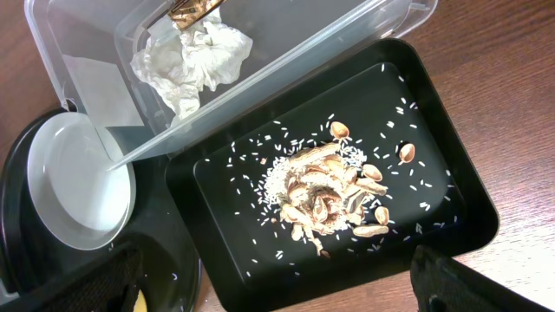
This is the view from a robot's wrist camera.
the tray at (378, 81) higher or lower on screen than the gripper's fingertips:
higher
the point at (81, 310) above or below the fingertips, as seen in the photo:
below
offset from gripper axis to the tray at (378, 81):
right: 9.9 centimeters, up: 2.3 centimeters
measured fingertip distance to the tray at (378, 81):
22.9 centimeters
